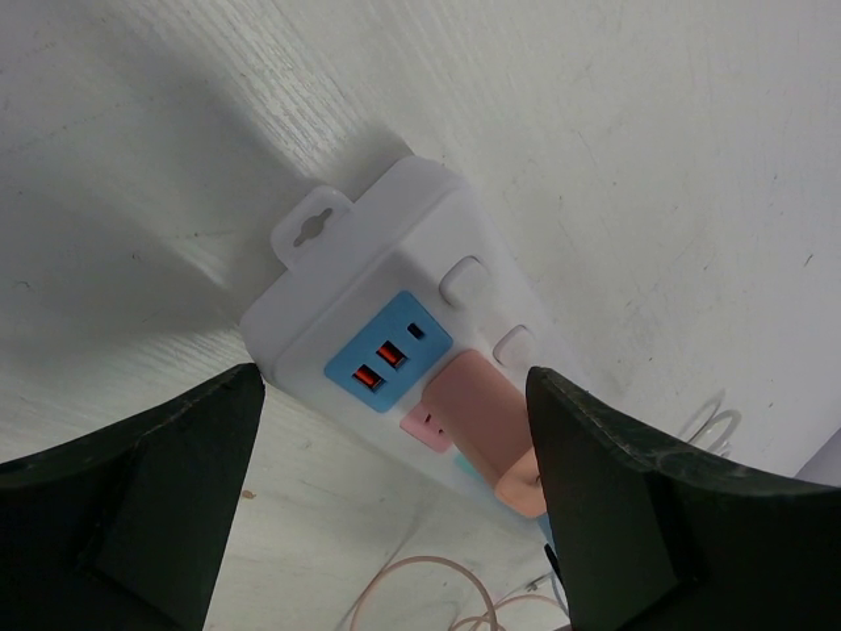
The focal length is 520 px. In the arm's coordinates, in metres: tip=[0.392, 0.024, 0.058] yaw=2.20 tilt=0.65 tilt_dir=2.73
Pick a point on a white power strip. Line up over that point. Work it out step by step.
White power strip: at (386, 255)
Going straight down, the gripper lands at: (376, 362)
Offset right in the image ≈ 0.005 m
Offset up in the image ≈ 0.034 m
Image right, in the arm's axes = (cos(yaw), sin(yaw)) = (cos(2.20), sin(2.20)) = (-0.589, 0.808)
Image up, in the arm's axes = (-sin(yaw), cos(yaw)) = (-0.808, -0.589)
Move = offset right · image right + offset up · image up = 0.005 · (-0.589, 0.808) + 0.034 · (-0.808, -0.589) = (-0.030, -0.016) m
Goal = tip + move = (0.392, 0.024) + (-0.030, -0.016) = (0.362, 0.008) m
Length of the move = √((-0.030)² + (-0.016)²) = 0.034 m
Already lined up (within 0.02 m)? 0.034 ≥ 0.02, so no
